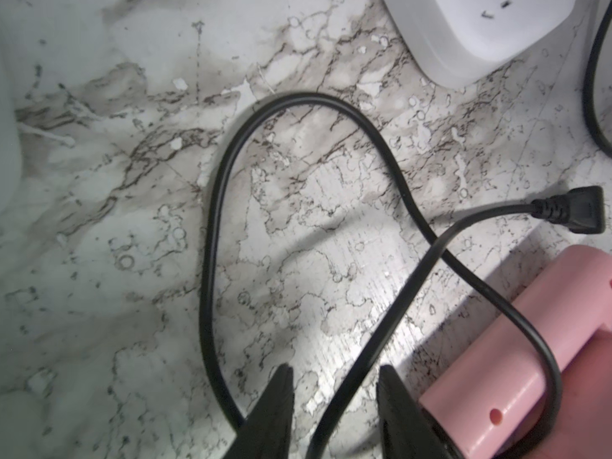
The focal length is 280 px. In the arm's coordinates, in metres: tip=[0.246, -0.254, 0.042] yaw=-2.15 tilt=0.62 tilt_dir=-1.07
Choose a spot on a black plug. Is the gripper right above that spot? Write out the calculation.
Black plug: at (574, 210)
Where the gripper would land: (330, 378)
Error right in the picture ≈ 0.156 m
Error up in the picture ≈ 0.060 m
Picture right, in the arm's axes = (cos(yaw), sin(yaw)) = (cos(-2.15), sin(-2.15)) = (-0.547, -0.837)
Picture up, in the arm's axes = (-sin(yaw), cos(yaw)) = (0.837, -0.547)
Move = error right × picture right + error up × picture up = 0.156 × (-0.547, -0.837) + 0.060 × (0.837, -0.547) = (-0.035, -0.163) m
Target = tip + move = (0.246, -0.254) + (-0.035, -0.163) = (0.211, -0.417) m
Length of the move = √((-0.035)² + (-0.163)²) = 0.167 m
Lined up (within 0.02 m)? 0.167 ≥ 0.02, so no
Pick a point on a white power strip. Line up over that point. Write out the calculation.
White power strip: at (470, 13)
Where the gripper would land: (330, 378)
Error right in the picture ≈ 0.066 m
Error up in the picture ≈ 0.139 m
Picture right, in the arm's axes = (cos(yaw), sin(yaw)) = (cos(-2.15), sin(-2.15)) = (-0.547, -0.837)
Picture up, in the arm's axes = (-sin(yaw), cos(yaw)) = (0.837, -0.547)
Move = error right × picture right + error up × picture up = 0.066 × (-0.547, -0.837) + 0.139 × (0.837, -0.547) = (0.080, -0.131) m
Target = tip + move = (0.246, -0.254) + (0.080, -0.131) = (0.326, -0.385) m
Length of the move = √(0.080² + (-0.131)²) = 0.153 m
Lined up before the move (within 0.02 m)? 0.153 ≥ 0.02, so no
